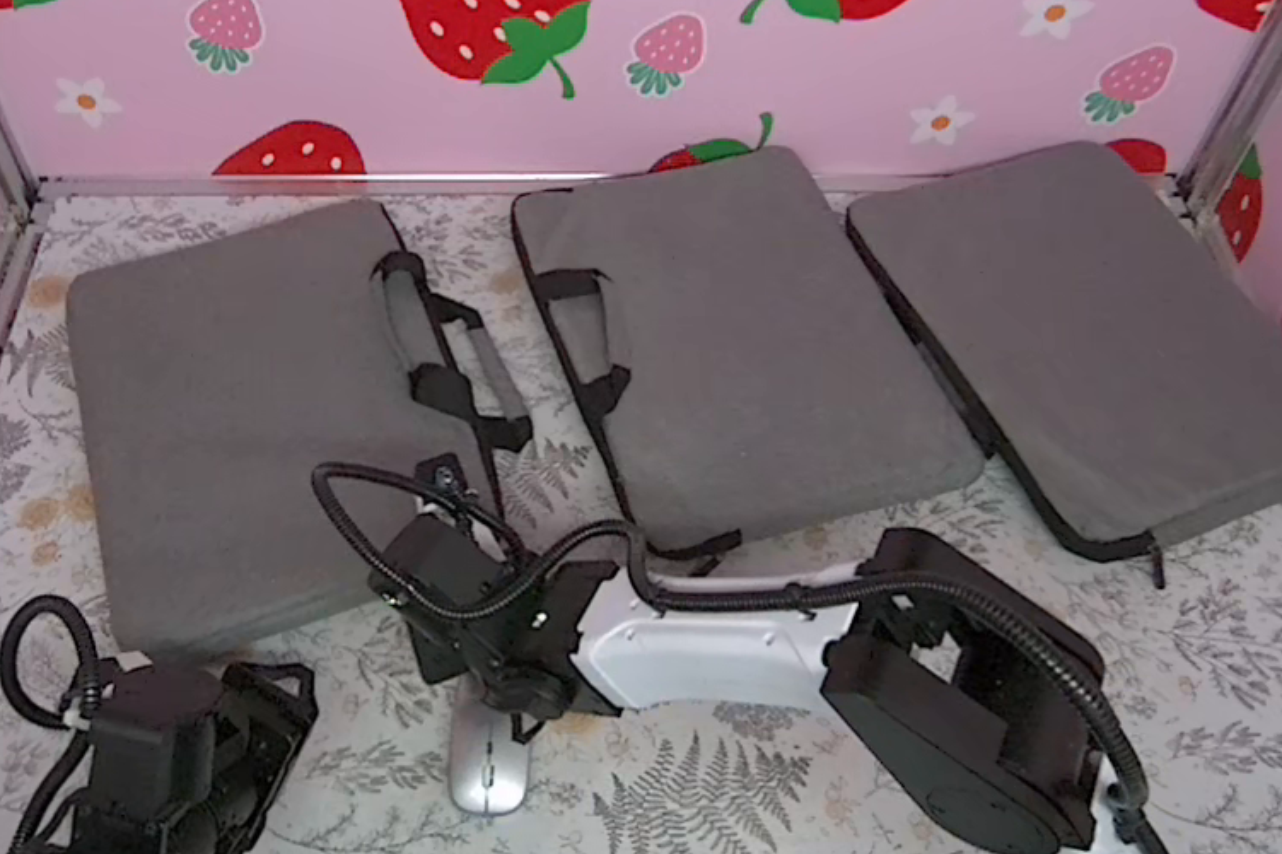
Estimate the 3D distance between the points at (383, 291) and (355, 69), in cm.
23.8
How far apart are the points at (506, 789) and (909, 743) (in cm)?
41.4
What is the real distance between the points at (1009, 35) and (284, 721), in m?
0.86
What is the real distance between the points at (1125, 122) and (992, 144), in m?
0.13
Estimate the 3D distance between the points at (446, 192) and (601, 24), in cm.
22.6
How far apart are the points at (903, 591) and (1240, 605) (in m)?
0.56
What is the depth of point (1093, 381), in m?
1.07
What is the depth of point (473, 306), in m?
1.14
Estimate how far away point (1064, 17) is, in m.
1.13
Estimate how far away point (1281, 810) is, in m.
0.86
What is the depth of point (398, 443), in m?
1.01
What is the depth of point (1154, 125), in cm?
121.9
